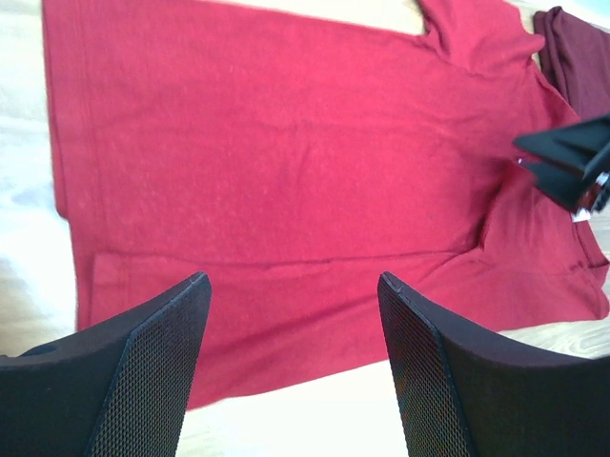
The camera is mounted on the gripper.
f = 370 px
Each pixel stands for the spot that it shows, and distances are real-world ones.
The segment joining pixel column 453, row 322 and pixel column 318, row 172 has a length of 295 mm.
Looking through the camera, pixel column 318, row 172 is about 375 mm away.
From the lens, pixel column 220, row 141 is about 338 mm away.
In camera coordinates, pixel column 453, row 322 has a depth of 93 mm.
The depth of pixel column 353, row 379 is 359 mm.
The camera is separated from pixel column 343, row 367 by 354 mm.
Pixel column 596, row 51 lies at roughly 563 mm from the camera.
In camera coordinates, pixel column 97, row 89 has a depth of 302 mm.
